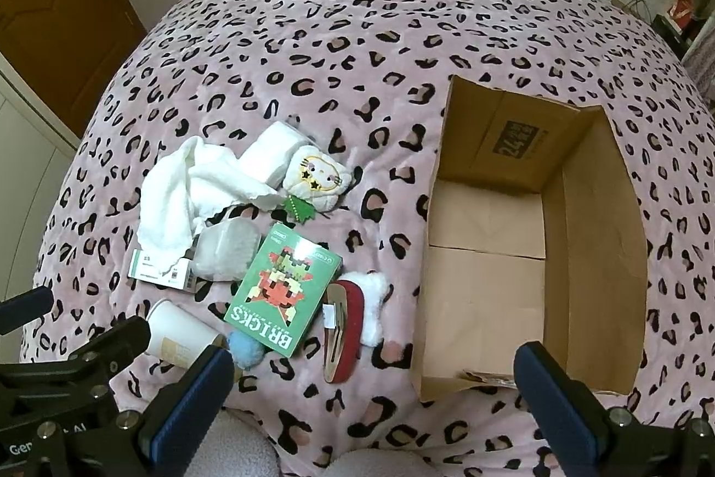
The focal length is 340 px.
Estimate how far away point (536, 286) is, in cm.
34.9
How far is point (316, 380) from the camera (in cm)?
32.9
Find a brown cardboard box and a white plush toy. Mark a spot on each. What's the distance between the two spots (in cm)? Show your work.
Brown cardboard box: at (518, 264), depth ≈ 35.8 cm
White plush toy: at (317, 179), depth ≈ 36.9 cm
Difference across the image ≈ 24.6 cm
Depth difference = 36.9 - 35.8 = 1.1 cm
Straight-line distance = √(difference across the image² + depth difference²) = √(24.6² + 1.1²) = 24.6 cm
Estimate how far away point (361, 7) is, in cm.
54.2
